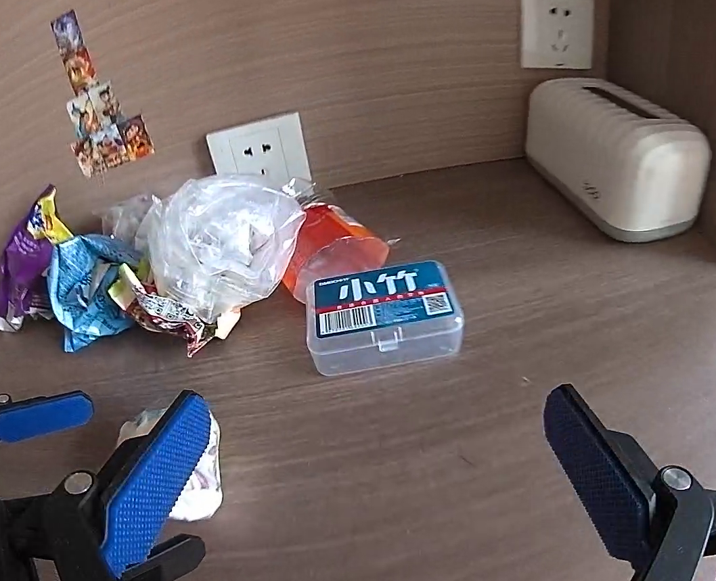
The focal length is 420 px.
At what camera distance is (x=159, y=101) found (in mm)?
308

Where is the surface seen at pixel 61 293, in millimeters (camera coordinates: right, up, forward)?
(-204, -4, 233)

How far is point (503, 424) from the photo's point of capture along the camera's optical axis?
0.192m

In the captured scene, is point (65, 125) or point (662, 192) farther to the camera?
point (65, 125)

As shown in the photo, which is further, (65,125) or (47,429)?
(65,125)

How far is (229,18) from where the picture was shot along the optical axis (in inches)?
10.80

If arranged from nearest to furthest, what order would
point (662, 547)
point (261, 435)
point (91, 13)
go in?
point (662, 547)
point (261, 435)
point (91, 13)

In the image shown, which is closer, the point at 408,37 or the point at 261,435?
the point at 261,435

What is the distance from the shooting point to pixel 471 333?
239 mm

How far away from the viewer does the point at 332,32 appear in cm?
29.7

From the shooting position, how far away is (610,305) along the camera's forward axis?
236 millimetres

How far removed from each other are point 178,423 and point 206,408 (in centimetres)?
1.6

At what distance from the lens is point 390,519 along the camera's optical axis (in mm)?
166

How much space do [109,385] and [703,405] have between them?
371 mm

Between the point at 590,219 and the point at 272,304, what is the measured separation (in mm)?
258

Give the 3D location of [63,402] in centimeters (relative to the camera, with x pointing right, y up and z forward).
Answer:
(-14.3, -5.5, 16.0)

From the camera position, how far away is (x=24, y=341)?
0.952 ft

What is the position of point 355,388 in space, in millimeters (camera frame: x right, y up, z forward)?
(-2, -53, 223)

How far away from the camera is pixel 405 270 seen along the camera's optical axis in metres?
0.242

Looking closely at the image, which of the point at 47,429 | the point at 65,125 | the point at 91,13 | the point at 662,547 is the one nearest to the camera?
the point at 662,547

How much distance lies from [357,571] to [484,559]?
0.054 metres

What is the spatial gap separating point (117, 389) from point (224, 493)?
11.5 centimetres

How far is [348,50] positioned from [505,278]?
0.742 feet
